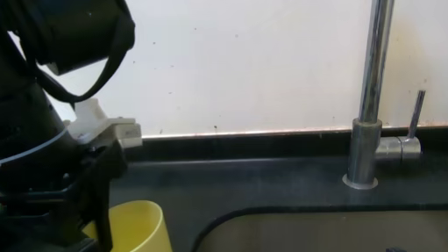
### Quick one: left or right to back the gripper off from the thin lever handle?
Left

### Which way should the gripper move sideways to get away from the faucet, left or right?
Left

### I need the image direction: is the faucet up or down from the thin lever handle in this shot?
Down

